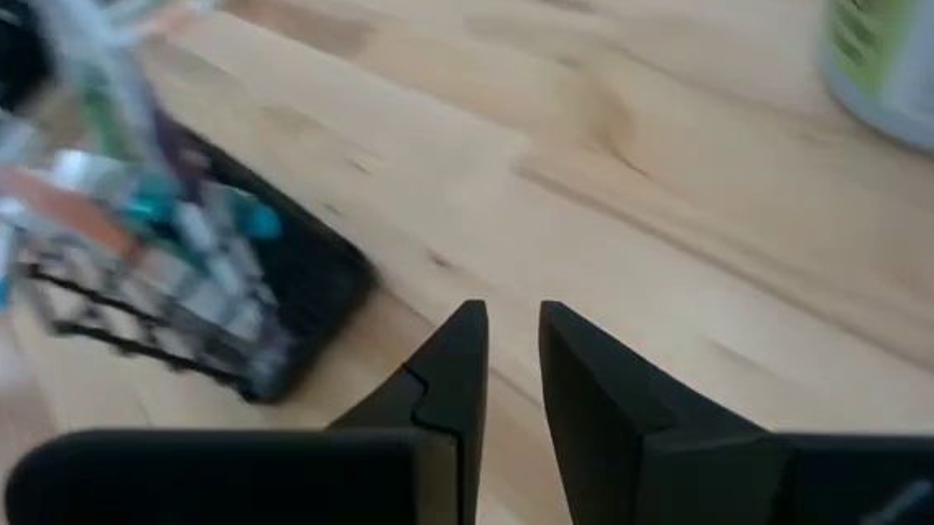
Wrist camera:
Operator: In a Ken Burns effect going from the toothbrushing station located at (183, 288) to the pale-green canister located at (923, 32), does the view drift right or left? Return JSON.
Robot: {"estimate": "right"}
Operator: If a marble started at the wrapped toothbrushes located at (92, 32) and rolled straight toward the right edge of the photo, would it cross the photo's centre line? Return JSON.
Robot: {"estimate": "yes"}
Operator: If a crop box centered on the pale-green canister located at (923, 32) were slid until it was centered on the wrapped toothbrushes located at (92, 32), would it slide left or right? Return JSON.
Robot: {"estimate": "left"}
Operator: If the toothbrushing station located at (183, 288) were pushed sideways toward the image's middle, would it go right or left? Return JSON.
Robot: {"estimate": "right"}
